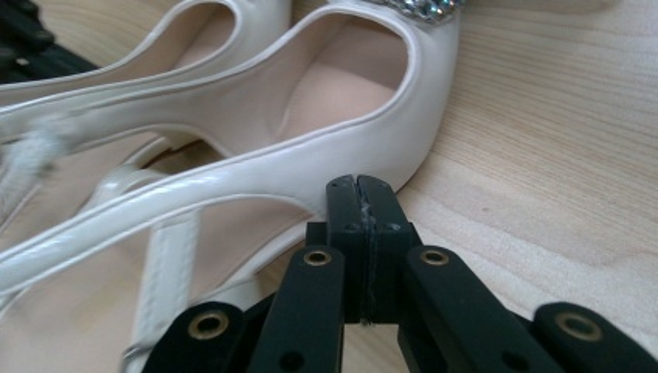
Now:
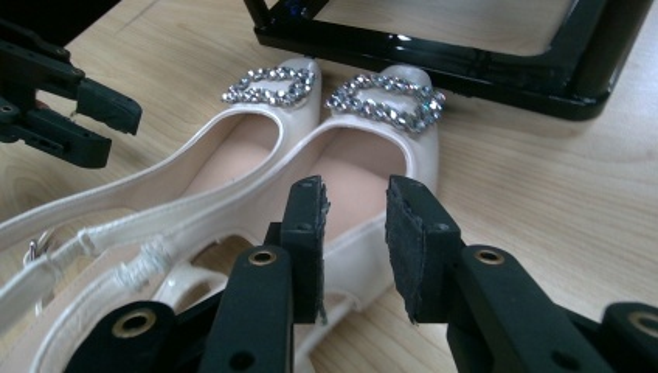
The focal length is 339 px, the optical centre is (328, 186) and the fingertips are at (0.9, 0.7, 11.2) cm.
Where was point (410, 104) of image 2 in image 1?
out of view
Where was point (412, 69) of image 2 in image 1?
out of view
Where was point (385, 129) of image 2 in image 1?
[388, 15]
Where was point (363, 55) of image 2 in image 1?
out of view
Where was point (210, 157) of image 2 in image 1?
[175, 64]
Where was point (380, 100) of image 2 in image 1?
out of view
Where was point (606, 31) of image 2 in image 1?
out of view
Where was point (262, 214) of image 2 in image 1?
[230, 115]
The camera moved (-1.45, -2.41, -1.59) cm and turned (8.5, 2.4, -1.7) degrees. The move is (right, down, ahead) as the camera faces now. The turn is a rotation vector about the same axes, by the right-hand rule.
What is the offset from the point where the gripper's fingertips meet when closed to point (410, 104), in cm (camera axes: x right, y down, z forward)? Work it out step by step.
In image 1: out of view, so can't triangulate
Depth: about 16.9 cm
Right of the camera = (x - centre x) * depth / focal length = (410 - 328) * 16.9 / 339 = 4.1 cm
Down from the camera = (y - centre y) * depth / focal length = (104 - 186) * 16.9 / 339 = -4.1 cm
From the fingertips = (right, down, depth) - fingertips = (4.1, -4.1, 16.9) - (0.9, 0.7, 11.2) = (3.2, -4.8, 5.7) cm
Is that point where the fingertips would close? no
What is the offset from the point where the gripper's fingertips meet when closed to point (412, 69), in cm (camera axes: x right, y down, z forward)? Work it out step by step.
In image 1: out of view, so can't triangulate
Depth: about 21.9 cm
Right of the camera = (x - centre x) * depth / focal length = (412 - 328) * 21.9 / 339 = 5.4 cm
Down from the camera = (y - centre y) * depth / focal length = (69 - 186) * 21.9 / 339 = -7.6 cm
From the fingertips = (right, down, depth) - fingertips = (5.4, -7.6, 21.9) - (0.9, 0.7, 11.2) = (4.5, -8.3, 10.7) cm
Is that point where the fingertips would close? no
